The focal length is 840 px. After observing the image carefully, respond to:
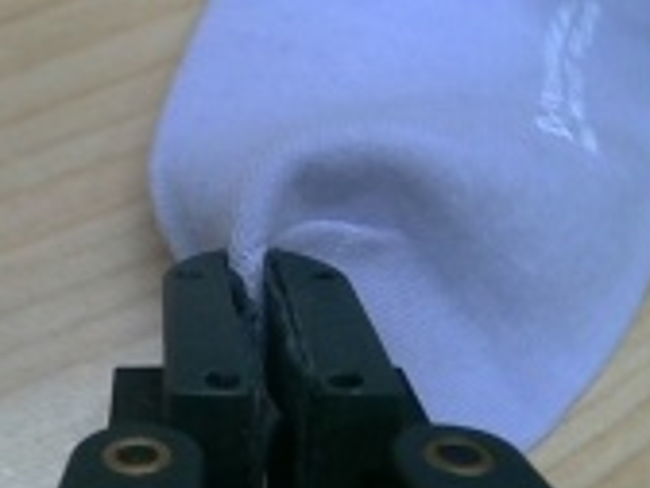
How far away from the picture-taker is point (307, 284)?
0.316 feet

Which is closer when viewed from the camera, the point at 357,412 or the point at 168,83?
the point at 357,412

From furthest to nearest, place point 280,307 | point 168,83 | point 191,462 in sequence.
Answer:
point 168,83 > point 280,307 > point 191,462

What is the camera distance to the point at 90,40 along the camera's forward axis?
145mm

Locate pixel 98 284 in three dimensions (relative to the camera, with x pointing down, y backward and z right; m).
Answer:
(0.006, -0.125, -0.035)

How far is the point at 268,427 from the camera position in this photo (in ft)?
0.292

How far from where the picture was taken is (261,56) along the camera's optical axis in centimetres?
14.0

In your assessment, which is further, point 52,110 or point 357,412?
point 52,110

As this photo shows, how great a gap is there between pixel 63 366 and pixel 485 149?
0.067 m

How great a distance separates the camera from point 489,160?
0.122m

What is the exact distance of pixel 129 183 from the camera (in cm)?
13.3

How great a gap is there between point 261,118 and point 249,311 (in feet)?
0.132

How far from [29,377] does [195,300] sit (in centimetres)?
4.0

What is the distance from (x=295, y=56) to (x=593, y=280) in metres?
0.057

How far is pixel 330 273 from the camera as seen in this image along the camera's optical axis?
0.099 meters

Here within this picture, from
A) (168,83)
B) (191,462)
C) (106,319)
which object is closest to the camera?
(191,462)

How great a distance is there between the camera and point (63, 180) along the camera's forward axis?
0.432ft

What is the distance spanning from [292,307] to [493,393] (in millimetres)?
34

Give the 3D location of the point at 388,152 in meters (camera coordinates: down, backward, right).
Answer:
(-0.012, -0.115, 0.008)

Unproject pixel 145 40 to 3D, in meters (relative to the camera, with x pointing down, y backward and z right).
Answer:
(-0.036, -0.147, -0.032)

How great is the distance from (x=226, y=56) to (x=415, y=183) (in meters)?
0.044

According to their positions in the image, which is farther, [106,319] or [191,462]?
[106,319]

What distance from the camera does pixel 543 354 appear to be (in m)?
0.116
